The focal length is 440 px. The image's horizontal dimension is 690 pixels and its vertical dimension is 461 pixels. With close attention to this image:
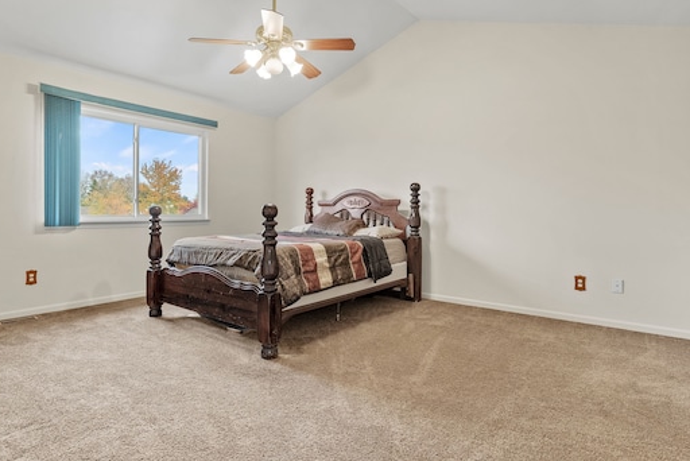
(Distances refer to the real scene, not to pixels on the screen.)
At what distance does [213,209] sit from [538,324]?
3.61 m

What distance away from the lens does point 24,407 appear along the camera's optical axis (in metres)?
2.00

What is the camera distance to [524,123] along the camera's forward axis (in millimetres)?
4025

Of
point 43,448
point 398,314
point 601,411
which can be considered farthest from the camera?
point 398,314

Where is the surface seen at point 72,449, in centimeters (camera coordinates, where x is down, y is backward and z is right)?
(84, -168, -106)

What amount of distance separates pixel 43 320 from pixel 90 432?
2194 millimetres

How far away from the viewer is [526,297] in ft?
13.4

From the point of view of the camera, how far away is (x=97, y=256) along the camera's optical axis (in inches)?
160

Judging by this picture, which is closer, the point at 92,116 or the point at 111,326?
the point at 111,326

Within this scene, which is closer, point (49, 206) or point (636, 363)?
point (636, 363)

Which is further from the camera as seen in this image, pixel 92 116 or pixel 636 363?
pixel 92 116

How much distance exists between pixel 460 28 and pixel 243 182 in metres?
3.03

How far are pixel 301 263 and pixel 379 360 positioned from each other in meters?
0.86

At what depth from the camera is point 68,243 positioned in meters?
3.83

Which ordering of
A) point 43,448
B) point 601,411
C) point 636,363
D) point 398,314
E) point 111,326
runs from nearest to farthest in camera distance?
point 43,448
point 601,411
point 636,363
point 111,326
point 398,314

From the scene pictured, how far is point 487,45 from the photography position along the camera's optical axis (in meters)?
4.17

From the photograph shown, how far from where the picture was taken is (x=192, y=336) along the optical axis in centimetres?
316

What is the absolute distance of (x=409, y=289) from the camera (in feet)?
14.7

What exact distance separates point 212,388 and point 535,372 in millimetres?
1830

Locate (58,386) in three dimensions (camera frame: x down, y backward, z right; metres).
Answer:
(0.81, -2.25, -1.50)

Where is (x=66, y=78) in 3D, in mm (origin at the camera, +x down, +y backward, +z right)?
(-1353, -3715, -2481)

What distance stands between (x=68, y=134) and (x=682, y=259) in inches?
202

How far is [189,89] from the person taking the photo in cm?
456
